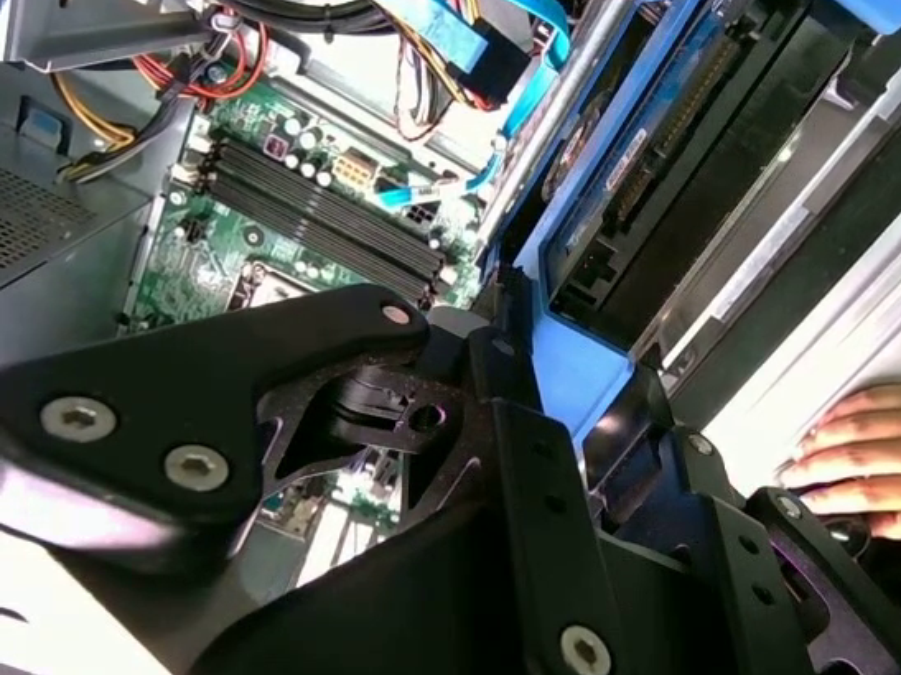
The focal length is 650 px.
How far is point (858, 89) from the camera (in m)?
0.186
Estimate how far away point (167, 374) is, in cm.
7.4
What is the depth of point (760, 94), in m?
0.130
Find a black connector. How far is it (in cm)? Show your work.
Location: (503, 63)
Opposite edges: (471, 91), (506, 37)
Apparent size = √((506 - 471)² + (91 - 37)²) = 64 px
Actual size ≈ 1.4 cm
Depth = focal length · actual size / apparent size = 650 · 1.4 / 64 = 14.2 cm
